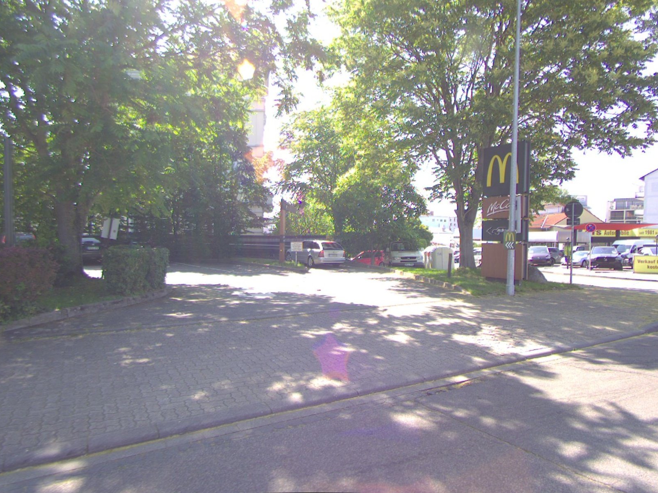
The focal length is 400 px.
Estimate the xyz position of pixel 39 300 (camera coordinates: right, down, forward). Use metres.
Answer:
(-5.45, 0.98, 7.43)

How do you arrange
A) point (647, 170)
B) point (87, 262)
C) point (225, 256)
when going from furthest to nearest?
point (647, 170)
point (225, 256)
point (87, 262)

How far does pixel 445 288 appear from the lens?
11989 millimetres

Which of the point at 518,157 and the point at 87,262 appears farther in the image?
the point at 87,262

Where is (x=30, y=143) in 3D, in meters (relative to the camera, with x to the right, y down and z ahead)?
(-7.56, -2.51, 10.01)

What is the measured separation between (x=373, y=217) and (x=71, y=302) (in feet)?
57.6

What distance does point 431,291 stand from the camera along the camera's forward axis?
36.7 ft

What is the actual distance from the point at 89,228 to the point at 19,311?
64.9 ft

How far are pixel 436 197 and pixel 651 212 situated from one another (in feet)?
227

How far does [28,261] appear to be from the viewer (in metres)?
6.13

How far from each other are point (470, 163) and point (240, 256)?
41.5 feet

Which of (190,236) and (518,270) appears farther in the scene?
(190,236)

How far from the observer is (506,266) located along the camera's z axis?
38.4 ft

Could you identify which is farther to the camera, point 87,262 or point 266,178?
point 266,178

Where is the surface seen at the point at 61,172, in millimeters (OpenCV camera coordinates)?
(-5443, -1444, 8056)

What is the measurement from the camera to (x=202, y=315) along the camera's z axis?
721cm

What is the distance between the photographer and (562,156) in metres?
16.5

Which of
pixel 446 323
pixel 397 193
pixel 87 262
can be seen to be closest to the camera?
pixel 446 323

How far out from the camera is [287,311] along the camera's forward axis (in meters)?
7.86

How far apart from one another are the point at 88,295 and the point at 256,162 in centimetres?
1490

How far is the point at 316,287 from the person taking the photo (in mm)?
11838

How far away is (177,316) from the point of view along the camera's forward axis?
699 cm

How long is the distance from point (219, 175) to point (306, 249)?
6645mm
